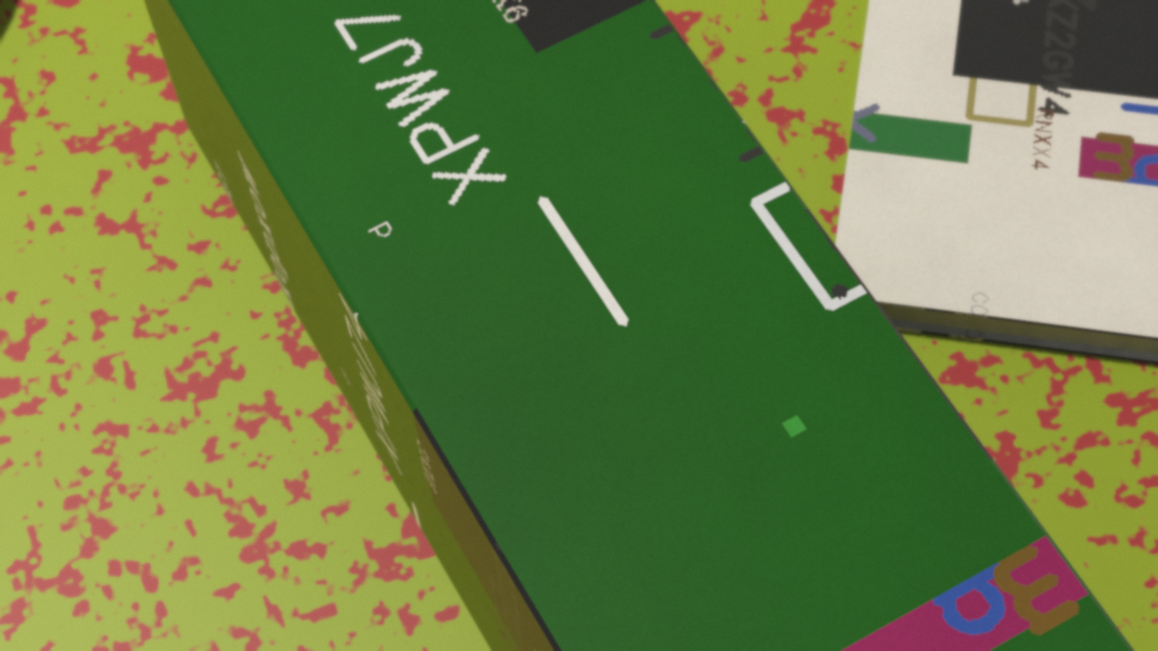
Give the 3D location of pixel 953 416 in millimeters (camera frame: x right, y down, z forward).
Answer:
(54, 13, 320)

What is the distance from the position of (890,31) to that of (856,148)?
1.10 inches

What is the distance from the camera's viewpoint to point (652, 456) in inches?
12.55

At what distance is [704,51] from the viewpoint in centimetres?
43.6

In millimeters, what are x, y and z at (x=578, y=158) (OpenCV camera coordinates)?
(0, -26, 344)

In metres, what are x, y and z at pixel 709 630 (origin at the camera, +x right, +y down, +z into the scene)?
(0.018, 0.042, 0.305)

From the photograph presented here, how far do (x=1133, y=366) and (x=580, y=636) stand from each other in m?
0.14

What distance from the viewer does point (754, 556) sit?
1.019 feet

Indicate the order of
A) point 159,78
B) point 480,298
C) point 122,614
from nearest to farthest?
point 480,298, point 122,614, point 159,78

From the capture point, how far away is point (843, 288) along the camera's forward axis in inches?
13.04

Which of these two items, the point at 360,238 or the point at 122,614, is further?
the point at 122,614

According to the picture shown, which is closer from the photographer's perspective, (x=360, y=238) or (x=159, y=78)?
(x=360, y=238)

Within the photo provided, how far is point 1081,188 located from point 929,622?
12.8cm

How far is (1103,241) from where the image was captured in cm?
39.9

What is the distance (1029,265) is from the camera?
1.305ft

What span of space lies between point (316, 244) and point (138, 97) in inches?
4.40

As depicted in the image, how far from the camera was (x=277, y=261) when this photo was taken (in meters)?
0.40

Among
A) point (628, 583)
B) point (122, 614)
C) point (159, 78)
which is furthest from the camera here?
point (159, 78)

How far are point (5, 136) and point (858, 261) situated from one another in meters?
0.17

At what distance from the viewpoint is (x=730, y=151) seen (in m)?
0.34

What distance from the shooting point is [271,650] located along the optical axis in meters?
0.38
